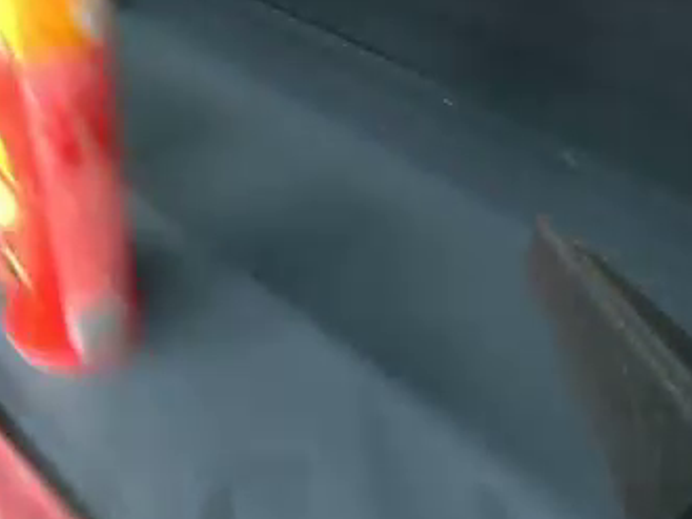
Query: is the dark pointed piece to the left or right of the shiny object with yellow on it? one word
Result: Right
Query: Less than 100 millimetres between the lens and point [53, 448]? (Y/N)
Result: N
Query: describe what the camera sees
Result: A blurry close view of a dark blue-grey surface, with a shiny red and yellow object at the left, a dark pointed piece at the right and a bit of red in the bottom left corner.
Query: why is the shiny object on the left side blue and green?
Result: It's not blue and green, it's red with some yellow.
